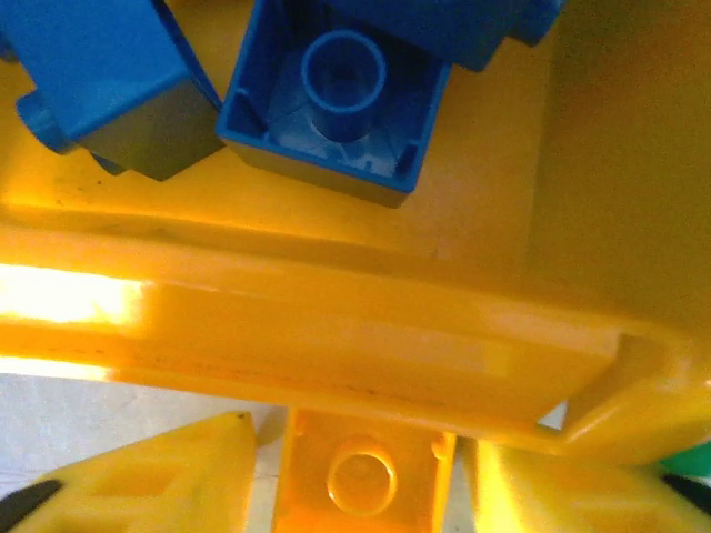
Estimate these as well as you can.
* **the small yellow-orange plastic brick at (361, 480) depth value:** 3 inches
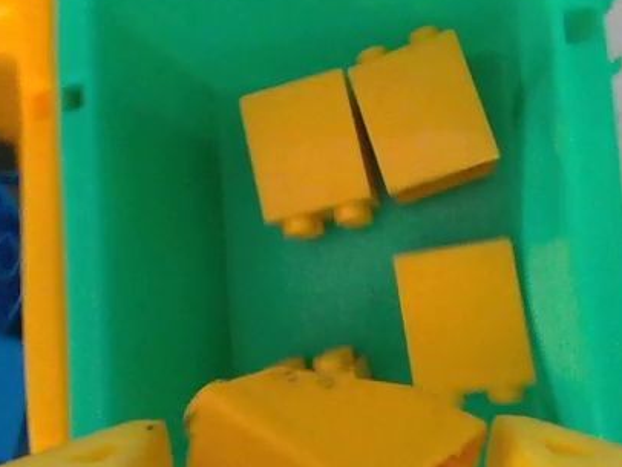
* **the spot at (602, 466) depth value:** 3 inches
